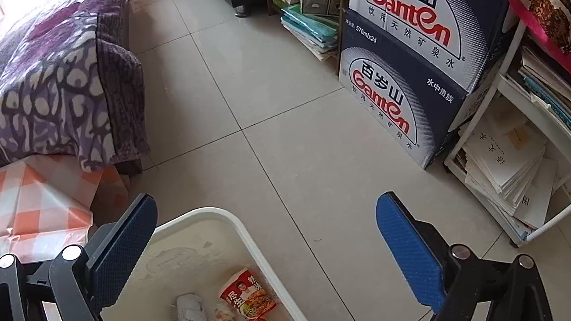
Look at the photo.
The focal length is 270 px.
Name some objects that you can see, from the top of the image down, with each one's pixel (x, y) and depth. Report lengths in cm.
paper stack: [319, 34]; 71.0 cm
dark blue cardboard box: [421, 107]; 49.3 cm
red snack wrapper: [242, 292]; 37.8 cm

